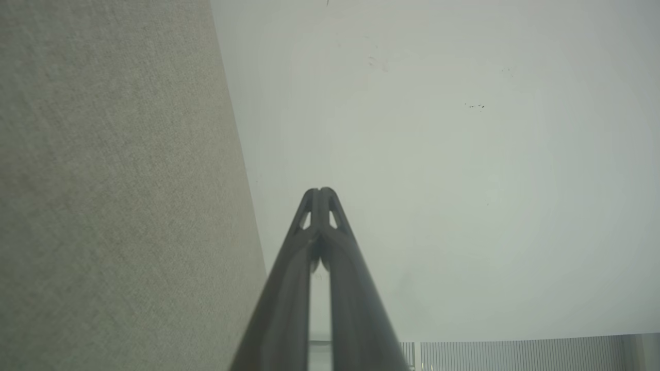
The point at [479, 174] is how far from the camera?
67.7 cm
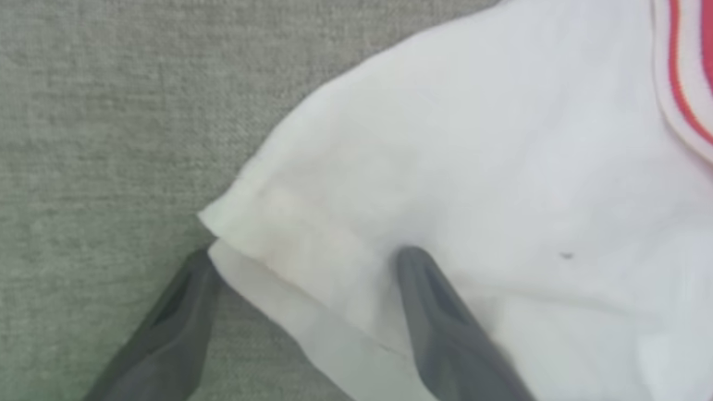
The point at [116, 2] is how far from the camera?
8.3 cm
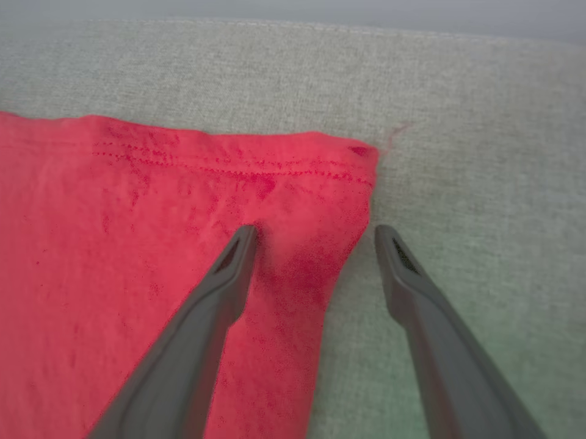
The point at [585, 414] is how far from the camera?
9.4 cm
